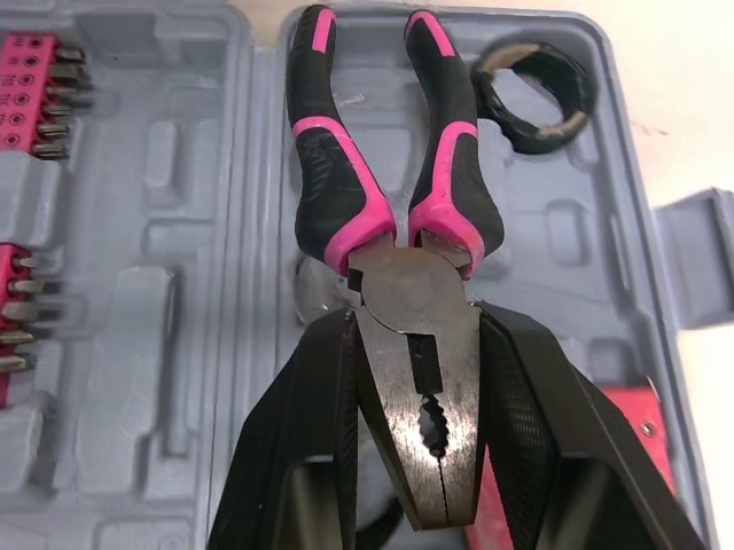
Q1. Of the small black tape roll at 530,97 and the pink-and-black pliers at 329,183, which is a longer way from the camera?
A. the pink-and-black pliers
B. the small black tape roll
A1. B

